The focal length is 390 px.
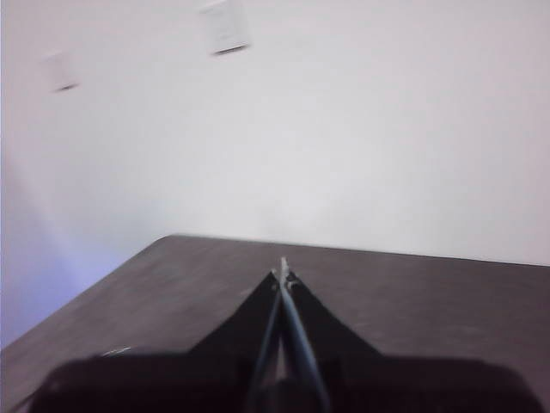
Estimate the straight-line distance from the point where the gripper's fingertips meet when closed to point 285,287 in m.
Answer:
0.020

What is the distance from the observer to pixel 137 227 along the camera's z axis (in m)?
1.265

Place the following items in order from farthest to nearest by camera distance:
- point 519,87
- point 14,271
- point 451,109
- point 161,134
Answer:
1. point 14,271
2. point 161,134
3. point 451,109
4. point 519,87

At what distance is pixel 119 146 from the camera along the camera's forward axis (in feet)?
3.655

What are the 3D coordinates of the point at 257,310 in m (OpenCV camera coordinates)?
(-0.006, 0.027, 0.099)

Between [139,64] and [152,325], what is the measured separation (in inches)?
23.86

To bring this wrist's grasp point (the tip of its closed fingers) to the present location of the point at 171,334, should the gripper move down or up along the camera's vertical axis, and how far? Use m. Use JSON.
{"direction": "down", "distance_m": 0.221}

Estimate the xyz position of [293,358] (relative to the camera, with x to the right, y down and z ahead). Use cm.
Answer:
(0.3, 3.9, 10.0)

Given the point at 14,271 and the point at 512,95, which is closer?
the point at 512,95

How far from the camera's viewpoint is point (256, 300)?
10.4 cm

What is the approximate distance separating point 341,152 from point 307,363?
738 mm

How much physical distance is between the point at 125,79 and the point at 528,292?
3.227 feet

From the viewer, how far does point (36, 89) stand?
3.827 feet

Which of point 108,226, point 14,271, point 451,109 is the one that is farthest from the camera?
point 14,271

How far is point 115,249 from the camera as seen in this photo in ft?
4.582

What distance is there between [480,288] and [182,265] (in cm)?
67.3

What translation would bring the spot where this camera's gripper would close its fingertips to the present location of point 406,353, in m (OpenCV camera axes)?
(0.186, 0.196, 0.450)

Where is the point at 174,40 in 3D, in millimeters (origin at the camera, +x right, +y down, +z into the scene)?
(-237, -363, 856)

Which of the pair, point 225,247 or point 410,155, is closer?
point 410,155

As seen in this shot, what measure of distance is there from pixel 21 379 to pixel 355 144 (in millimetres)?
776

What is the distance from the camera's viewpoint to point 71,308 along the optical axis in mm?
907

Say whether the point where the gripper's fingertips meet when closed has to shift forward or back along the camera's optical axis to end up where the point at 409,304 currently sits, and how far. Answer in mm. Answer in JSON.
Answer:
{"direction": "forward", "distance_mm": 543}

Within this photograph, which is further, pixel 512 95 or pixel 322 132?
pixel 322 132

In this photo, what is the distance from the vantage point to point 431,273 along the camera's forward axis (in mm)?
743

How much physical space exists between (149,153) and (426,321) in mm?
811

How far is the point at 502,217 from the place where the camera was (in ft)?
2.291

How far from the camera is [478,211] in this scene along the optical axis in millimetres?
715
